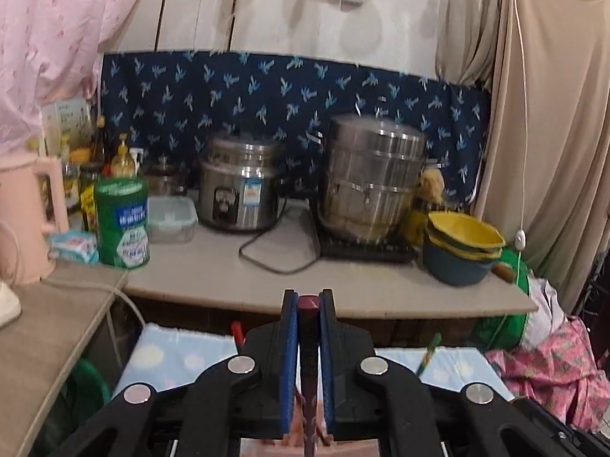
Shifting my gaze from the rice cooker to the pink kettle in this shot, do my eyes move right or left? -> left
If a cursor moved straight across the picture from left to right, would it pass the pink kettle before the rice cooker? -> yes
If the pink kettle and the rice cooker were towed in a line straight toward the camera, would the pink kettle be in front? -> yes
